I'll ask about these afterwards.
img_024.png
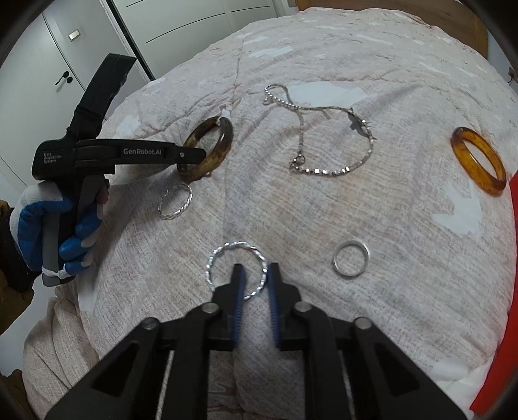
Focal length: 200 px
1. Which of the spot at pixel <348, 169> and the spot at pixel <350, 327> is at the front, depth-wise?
the spot at pixel <350, 327>
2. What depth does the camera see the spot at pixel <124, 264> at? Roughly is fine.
14 centimetres
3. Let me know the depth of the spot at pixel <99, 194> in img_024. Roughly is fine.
14 centimetres
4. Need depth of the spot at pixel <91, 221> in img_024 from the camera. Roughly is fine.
13 centimetres
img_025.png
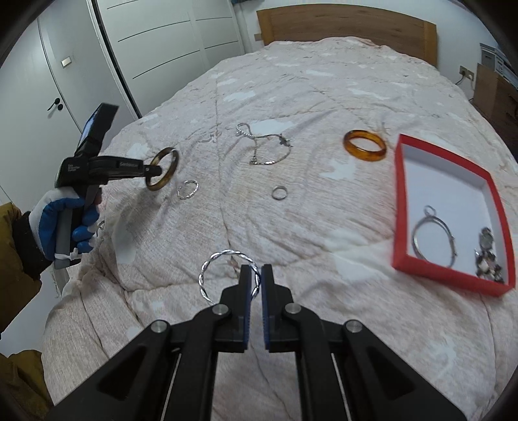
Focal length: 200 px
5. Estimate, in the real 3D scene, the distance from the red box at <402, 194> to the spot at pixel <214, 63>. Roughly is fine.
175 centimetres
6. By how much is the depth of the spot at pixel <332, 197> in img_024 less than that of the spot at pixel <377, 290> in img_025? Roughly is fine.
4 centimetres
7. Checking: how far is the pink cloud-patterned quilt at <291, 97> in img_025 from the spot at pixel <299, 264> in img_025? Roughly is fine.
43 centimetres
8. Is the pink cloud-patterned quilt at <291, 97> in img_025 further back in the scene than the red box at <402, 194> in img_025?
yes
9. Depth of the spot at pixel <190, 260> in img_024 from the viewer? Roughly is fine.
12 centimetres
